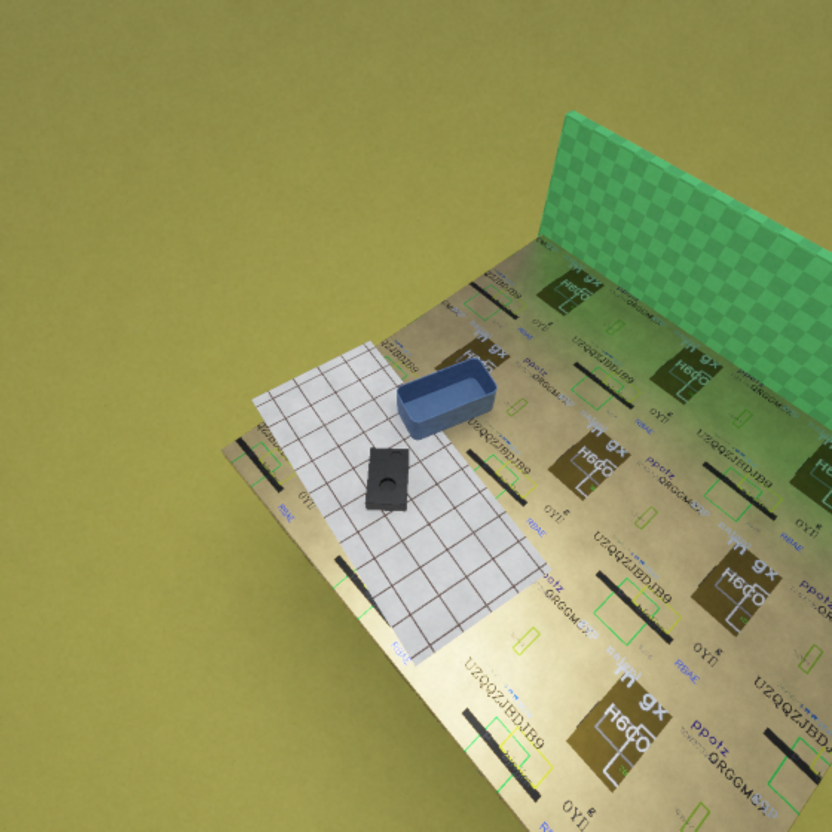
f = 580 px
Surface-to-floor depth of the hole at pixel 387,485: 12 mm
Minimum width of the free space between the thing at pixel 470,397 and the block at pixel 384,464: 33 mm
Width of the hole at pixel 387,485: 26 mm
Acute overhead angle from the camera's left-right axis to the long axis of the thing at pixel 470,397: 25°
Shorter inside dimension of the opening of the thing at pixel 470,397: 76 mm
